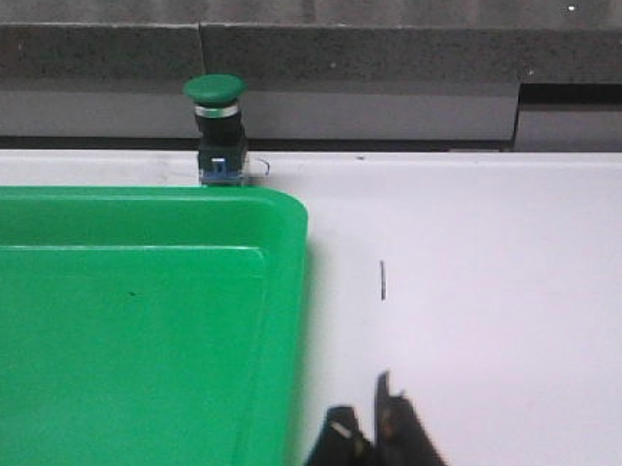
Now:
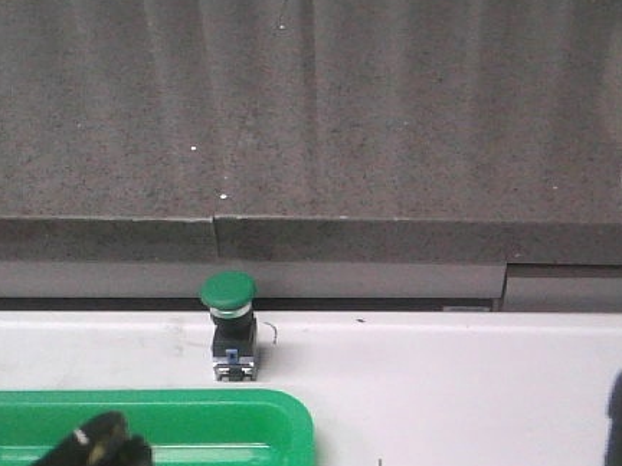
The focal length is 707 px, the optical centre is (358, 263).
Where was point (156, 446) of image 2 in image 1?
[133, 248]
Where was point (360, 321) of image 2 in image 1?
[360, 159]
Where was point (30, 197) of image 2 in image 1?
[3, 11]
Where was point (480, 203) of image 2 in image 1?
[490, 17]
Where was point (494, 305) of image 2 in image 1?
[505, 147]
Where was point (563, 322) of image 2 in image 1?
[581, 159]
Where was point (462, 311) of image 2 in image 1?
[471, 151]
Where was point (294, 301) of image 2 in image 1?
[289, 141]
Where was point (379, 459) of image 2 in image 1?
[381, 261]
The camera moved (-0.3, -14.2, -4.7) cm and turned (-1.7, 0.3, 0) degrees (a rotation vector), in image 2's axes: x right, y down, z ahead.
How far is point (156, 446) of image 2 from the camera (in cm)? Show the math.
Same point in image 1: (133, 248)
Lens distortion: small
With the camera's turn undone = (133, 248) rotated by (1.7, -0.3, 0) degrees = (129, 227)
Disparity in y = 227 - 446 = -219 px
Pixels from centre = 227 - 263 = -36 px
Depth = (focal length * move down - pixels from centre * move ahead) / disparity = (707 * (-14.2) - (-36) * (-4.7)) / (-219) = (-10039.4 - 169.2) / (-219) = -10208.6 / (-219) = 46.6 cm
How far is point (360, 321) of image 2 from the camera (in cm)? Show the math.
Same point in image 1: (360, 159)
Lens distortion: small
With the camera's turn undone = (360, 159) rotated by (1.7, -0.3, 0) degrees = (356, 137)
Disparity in y = 137 - 321 = -184 px
Pixels from centre = 137 - 263 = -126 px
Depth = (focal length * move down - pixels from centre * move ahead) / disparity = (707 * (-14.2) - (-126) * (-4.7)) / (-184) = (-10039.4 - 592.2) / (-184) = -10631.6 / (-184) = 57.8 cm
